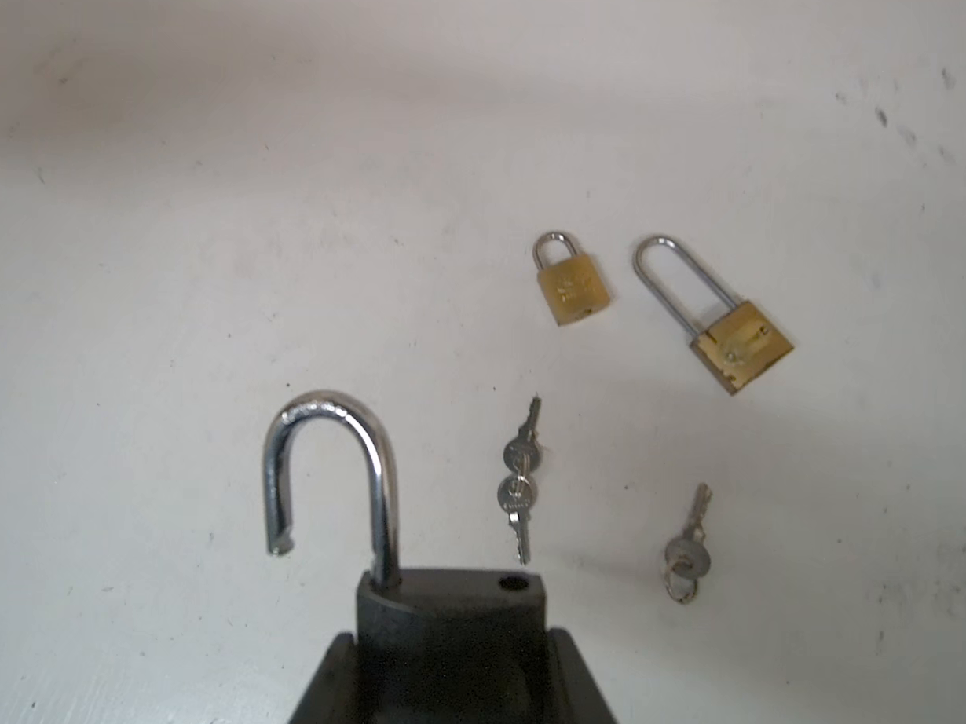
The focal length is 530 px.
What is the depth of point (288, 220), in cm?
27.9
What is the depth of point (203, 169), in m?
0.298
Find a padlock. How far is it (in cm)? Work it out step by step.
Position in the image: (572, 286)
Opposite edges: (540, 287), (593, 262)
Span in pixels = sqrt((593 - 540)^2 + (287 - 262)^2) = 59 px
Physical span: about 2.6 cm
Distance = focal length * physical span / span in pixels = 530 * 2.6 / 59 = 23.4 cm
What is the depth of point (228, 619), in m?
0.217
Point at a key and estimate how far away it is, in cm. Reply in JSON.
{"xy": [521, 456], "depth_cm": 21.9}
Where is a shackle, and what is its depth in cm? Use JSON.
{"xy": [384, 528], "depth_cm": 9.1}
